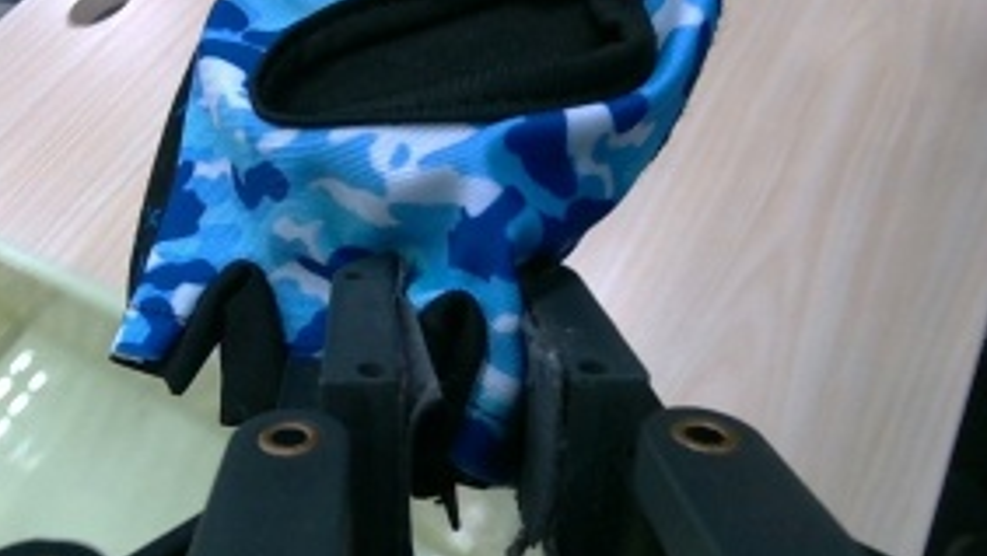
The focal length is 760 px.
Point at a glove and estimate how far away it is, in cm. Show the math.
Pixel: (456, 33)
Edge pixels: (208, 27), (627, 186)
Size in pixels = √((627 − 208)² + (186 − 27)²) = 448 px
Real size ≈ 5.8 cm
Depth = focal length × real size / size in pixels = 760 × 5.8 / 448 = 9.8 cm
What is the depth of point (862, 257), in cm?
26.1
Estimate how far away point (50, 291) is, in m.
0.26
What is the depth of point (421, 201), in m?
0.09
